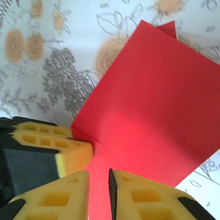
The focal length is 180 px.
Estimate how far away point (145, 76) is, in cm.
12.7
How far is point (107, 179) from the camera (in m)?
0.157
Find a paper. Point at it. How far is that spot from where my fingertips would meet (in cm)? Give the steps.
Where the fingertips would meet: pixel (100, 177), depth ≈ 9.3 cm
Paper: pixel (156, 106), depth ≈ 12.4 cm
Ahead = object depth − fingertip depth = 12.4 − 9.3 = 3.1 cm
Right of the fingertips ≈ 3.9 cm
Down from the fingertips ≈ -3.8 cm
Total distance = √(ahead² + right² + down²) = √(3.1² + 3.9² + (-3.8)²) = 6.3 cm
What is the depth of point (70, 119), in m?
0.180
